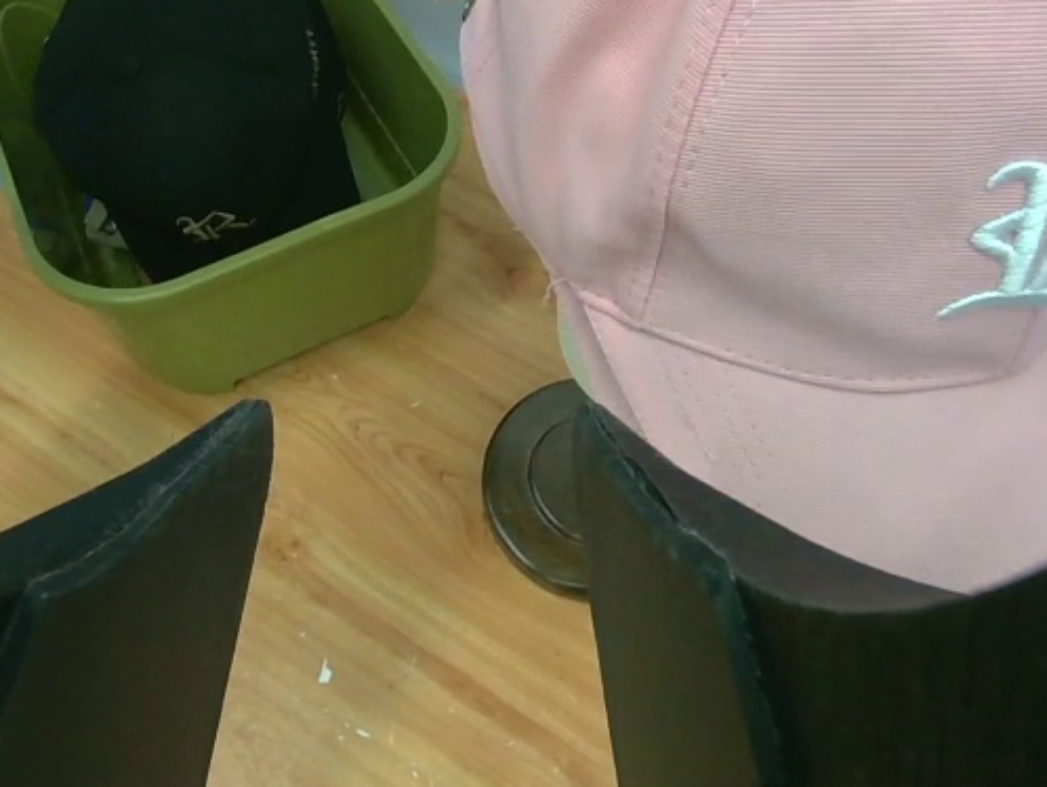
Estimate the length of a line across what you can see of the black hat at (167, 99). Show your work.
Real span ≈ 19.4 cm
Edge pixels: (50, 148), (332, 32)
Span in the image = sqrt((332 - 50)^2 + (148 - 32)^2) = 305 px
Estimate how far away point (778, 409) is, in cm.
21.7
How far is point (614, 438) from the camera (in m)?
0.125
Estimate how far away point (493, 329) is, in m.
0.637
